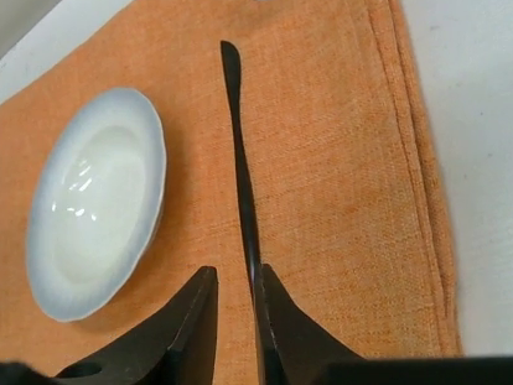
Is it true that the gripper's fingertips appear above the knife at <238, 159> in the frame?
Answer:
no
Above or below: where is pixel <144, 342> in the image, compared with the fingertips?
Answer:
below
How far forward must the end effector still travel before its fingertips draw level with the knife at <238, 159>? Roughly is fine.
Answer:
15 centimetres
